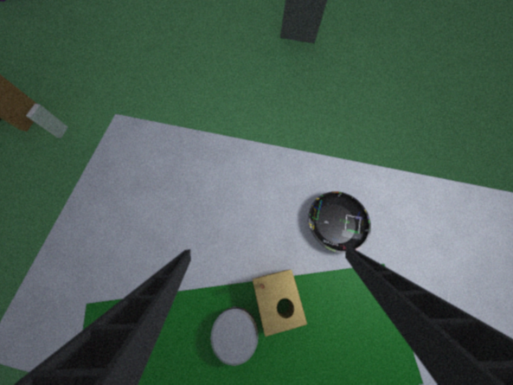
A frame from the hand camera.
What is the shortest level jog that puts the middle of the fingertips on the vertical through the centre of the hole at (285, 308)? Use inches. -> 3.6
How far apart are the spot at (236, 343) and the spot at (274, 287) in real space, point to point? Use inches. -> 4.5
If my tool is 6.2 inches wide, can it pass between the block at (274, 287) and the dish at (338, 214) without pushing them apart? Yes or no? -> No
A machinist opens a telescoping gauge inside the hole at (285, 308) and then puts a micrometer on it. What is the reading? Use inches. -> 1.3
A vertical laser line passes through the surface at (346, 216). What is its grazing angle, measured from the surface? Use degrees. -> 89
